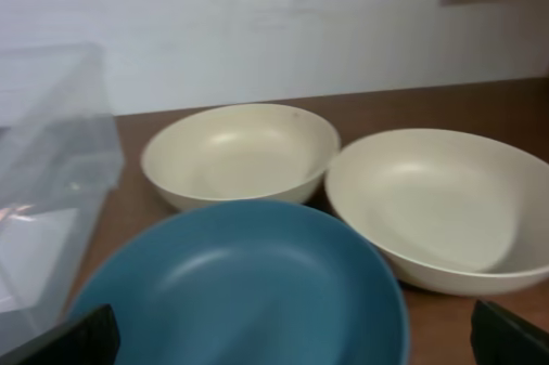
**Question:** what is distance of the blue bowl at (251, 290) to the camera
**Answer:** 10.5 inches

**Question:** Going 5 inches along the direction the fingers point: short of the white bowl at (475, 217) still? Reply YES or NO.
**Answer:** YES

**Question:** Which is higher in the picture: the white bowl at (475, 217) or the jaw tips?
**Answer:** the white bowl at (475, 217)

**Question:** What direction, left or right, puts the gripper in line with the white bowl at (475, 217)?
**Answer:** right

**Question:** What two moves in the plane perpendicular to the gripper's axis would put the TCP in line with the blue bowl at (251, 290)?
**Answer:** 1.1 inches left / 4.2 inches down

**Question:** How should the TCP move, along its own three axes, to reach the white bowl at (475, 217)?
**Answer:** 7.1 inches right / 3.4 inches down / 8.8 inches forward

